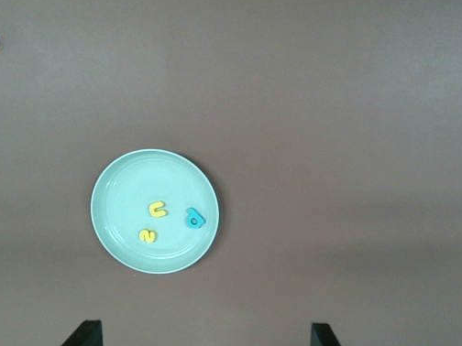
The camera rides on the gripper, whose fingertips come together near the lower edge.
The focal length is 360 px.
So is the blue plate at (142, 178) left of the fingers, or right of them? Tell me briefly.
My answer: left.

how far in front of the tool tip is the blue plate at (142, 178), along the approach
Use cm. A rough figure will do. Tell me briefly.
40 cm more.

Up or down, in the image from the gripper's camera, to point the fingers at the blue plate at (142, 178)? Tell me briefly.
Direction: up.

